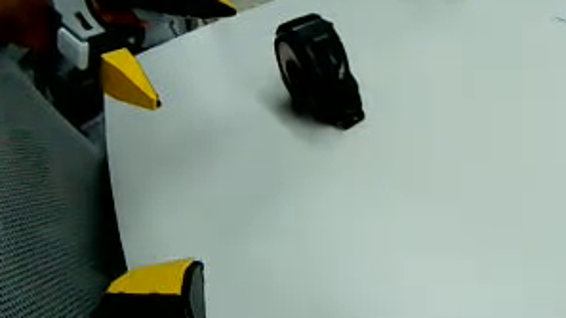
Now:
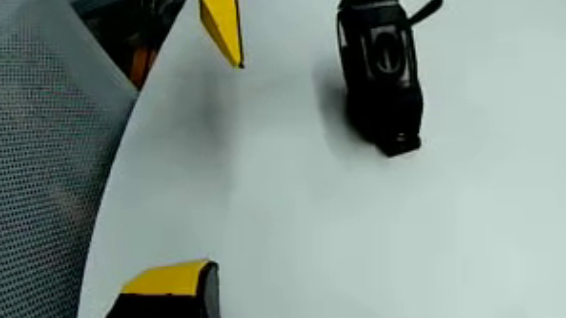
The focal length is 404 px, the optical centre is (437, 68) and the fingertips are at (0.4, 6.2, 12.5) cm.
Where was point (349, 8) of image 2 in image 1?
[289, 31]
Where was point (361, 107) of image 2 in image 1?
[313, 100]
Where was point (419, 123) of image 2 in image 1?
[360, 101]
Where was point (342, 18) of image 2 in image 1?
[283, 39]
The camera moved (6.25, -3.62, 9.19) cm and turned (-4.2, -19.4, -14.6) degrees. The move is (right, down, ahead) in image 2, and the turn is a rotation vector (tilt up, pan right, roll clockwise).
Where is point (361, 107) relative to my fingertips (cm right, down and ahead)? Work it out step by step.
Match in image 1: (313, 100)
Lens distortion: small
Without the rotation = (313, 100) rotated by (4.2, 19.4, 14.6) degrees = (452, 56)
Disparity in x = 452 - 361 = 91 px
Pixels from centre = 452 - 437 = 15 px
Depth = (focal length * move right - pixels from centre * move ahead) / disparity = (404 * 6.25 - 15 * 9.19) / 91 = (2525 - 137.85) / 91 = 2387.15 / 91 = 26.2 cm
Right of the camera = (x - centre x) * depth / focal length = (361 - 437) * 26.2 / 404 = -4.9 cm
Down from the camera = (y - centre y) * depth / focal length = (107 - 68) * 26.2 / 404 = 2.5 cm
Offset = (right, down, depth) - fingertips = (-4.9, 2.5, 26.2) - (0.4, 6.2, 12.5) = (-5.3, -3.7, 13.7) cm
Between the fingers? no
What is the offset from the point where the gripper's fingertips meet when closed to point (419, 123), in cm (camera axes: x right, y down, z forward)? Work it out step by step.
Match in image 1: (360, 101)
Lens distortion: small
Without the rotation = (360, 101) rotated by (4.2, 19.4, 14.6) degrees = (495, 68)
Disparity in x = 495 - 419 = 76 px
Pixels from centre = 495 - 437 = 58 px
Depth = (focal length * move right - pixels from centre * move ahead) / disparity = (404 * 6.25 - 58 * 9.19) / 76 = (2525 - 533.02) / 76 = 1991.98 / 76 = 26.2 cm
Right of the camera = (x - centre x) * depth / focal length = (419 - 437) * 26.2 / 404 = -1.2 cm
Down from the camera = (y - centre y) * depth / focal length = (123 - 68) * 26.2 / 404 = 3.6 cm
Offset = (right, down, depth) - fingertips = (-1.2, 3.6, 26.2) - (0.4, 6.2, 12.5) = (-1.6, -2.6, 13.7) cm
Between the fingers? no
